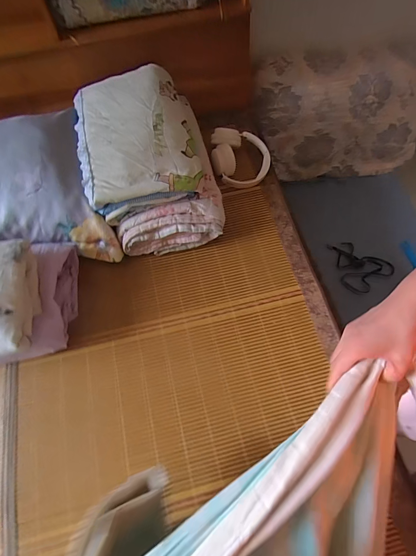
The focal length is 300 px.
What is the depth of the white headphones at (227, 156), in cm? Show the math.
Opposite edges: (236, 129), (236, 187)
True size ≈ 16.8 cm
Apparent size = 187 - 129 = 58 px
Distance from the camera = focal length · true size / apparent size = 300 · 16.8 / 58 = 86.9 cm
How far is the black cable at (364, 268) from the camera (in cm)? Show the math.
Opposite edges: (326, 245), (390, 277)
True size ≈ 26.9 cm
Apparent size = √((390 - 326)² + (277 - 245)²) = 72 px
Distance from the camera = focal length · true size / apparent size = 300 · 26.9 / 72 = 112.1 cm
